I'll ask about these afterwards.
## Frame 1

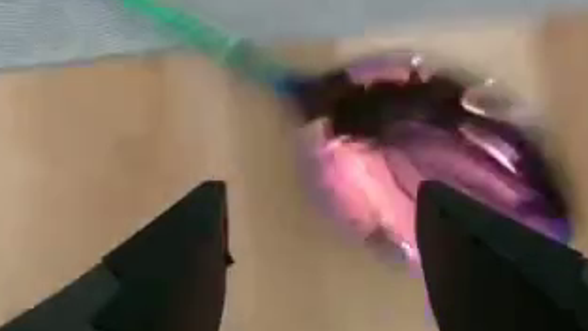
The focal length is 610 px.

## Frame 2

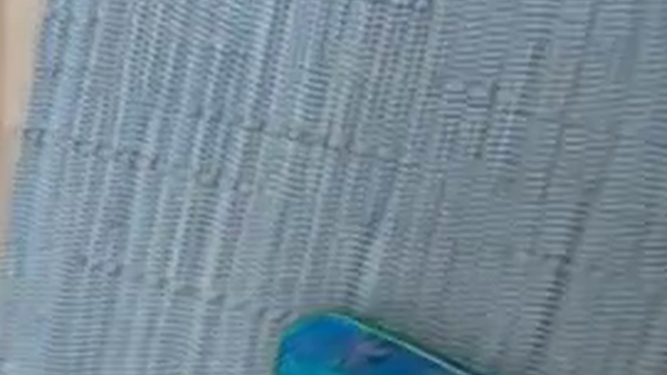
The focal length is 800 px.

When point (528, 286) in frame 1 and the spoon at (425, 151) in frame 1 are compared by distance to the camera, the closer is point (528, 286) in frame 1.
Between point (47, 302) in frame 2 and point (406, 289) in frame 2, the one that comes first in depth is point (406, 289) in frame 2.
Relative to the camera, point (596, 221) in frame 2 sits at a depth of 12.1 centimeters.
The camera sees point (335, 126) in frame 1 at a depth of 15.2 centimeters.
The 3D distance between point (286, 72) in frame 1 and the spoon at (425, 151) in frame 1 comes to 3.9 centimeters.
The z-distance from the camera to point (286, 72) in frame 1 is 15.1 centimeters.
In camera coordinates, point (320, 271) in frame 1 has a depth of 15.5 centimeters.
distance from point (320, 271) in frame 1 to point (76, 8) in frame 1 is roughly 9.2 centimeters
